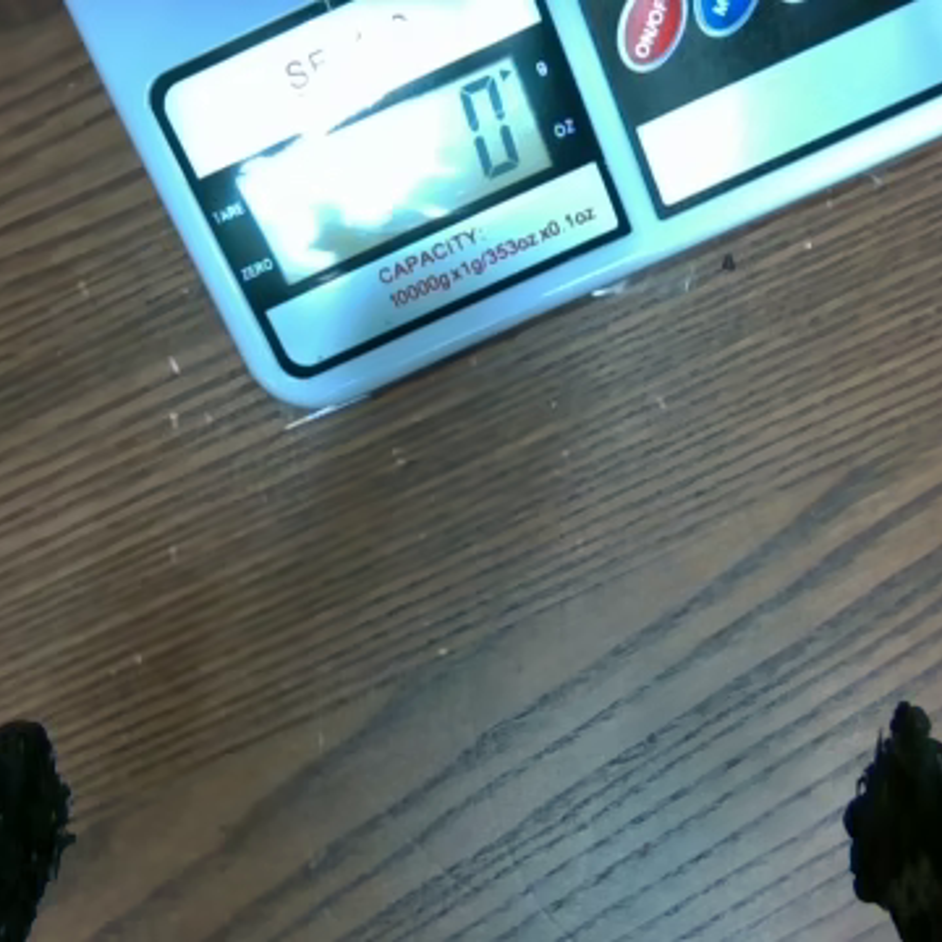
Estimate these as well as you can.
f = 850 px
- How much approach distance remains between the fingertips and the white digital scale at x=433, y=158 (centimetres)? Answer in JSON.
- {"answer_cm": 8.6}
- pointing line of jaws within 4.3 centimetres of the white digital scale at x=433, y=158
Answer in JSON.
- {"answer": false}
